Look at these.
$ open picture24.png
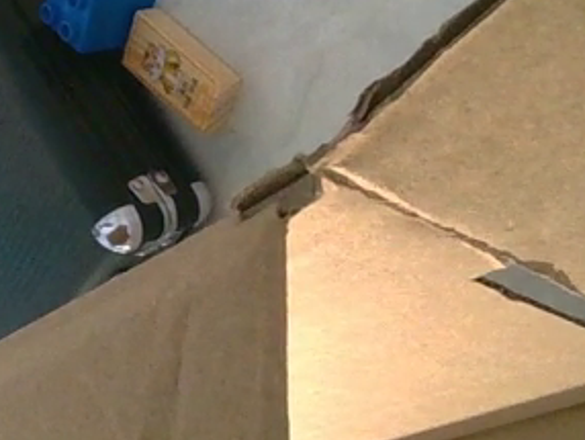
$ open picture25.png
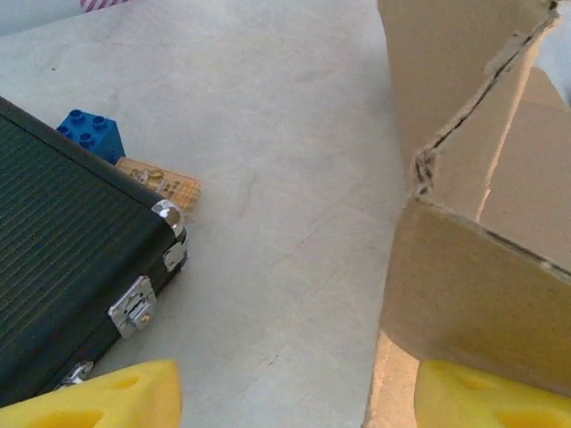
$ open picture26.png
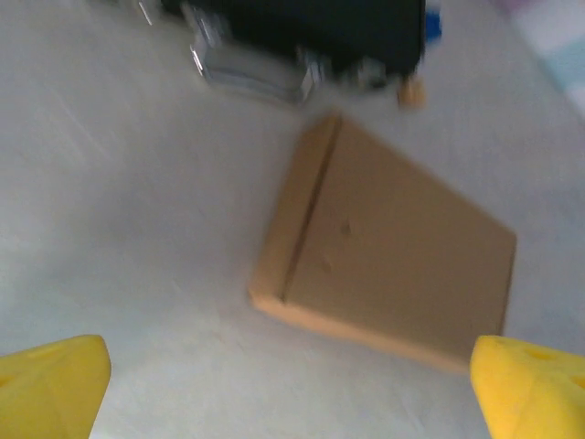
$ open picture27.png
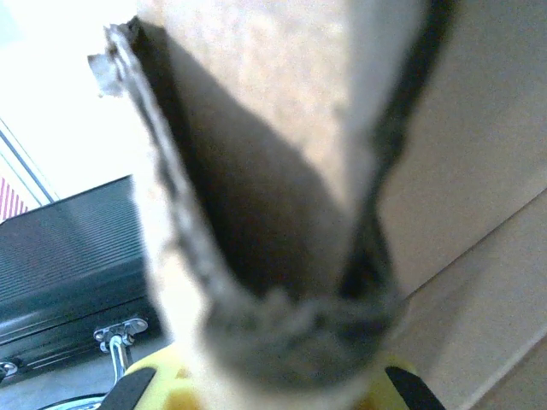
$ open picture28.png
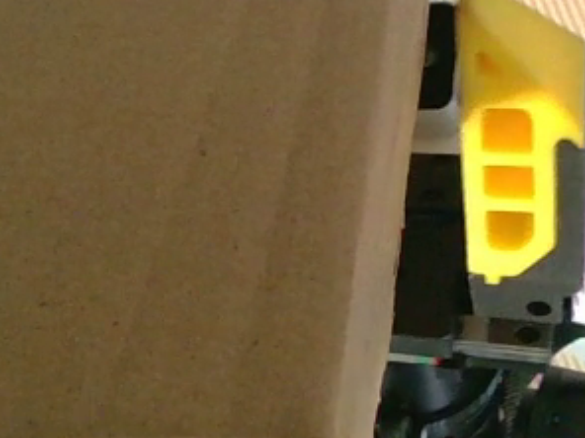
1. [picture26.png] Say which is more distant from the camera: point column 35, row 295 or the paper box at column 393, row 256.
paper box at column 393, row 256
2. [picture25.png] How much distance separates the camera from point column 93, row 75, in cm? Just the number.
38
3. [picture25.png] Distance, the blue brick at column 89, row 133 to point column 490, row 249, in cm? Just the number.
28
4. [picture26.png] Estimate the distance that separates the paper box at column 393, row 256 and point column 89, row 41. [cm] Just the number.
28
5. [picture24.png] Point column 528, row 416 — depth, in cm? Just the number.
22
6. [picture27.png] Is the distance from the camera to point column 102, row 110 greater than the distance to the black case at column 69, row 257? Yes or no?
Yes
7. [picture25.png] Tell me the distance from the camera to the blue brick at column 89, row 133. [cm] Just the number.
29
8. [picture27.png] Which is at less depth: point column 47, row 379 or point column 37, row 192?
point column 47, row 379
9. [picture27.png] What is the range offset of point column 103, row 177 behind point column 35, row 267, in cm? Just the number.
35
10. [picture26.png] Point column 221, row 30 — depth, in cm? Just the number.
27
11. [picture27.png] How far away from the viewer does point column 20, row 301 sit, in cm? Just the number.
22
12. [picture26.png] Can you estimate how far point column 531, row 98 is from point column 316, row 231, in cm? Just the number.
49
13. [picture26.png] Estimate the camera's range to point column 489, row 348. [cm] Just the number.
9
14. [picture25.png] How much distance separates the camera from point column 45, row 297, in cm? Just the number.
20
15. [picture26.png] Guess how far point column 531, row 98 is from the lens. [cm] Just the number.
55
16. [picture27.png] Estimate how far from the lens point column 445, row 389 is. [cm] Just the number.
15
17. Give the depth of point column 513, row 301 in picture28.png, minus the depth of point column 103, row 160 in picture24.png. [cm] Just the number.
-16
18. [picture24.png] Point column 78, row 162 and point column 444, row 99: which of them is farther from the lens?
point column 78, row 162
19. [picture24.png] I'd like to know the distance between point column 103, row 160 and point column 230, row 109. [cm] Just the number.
6
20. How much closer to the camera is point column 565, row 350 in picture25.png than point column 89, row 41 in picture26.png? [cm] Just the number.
18
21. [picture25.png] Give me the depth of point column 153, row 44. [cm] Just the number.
41
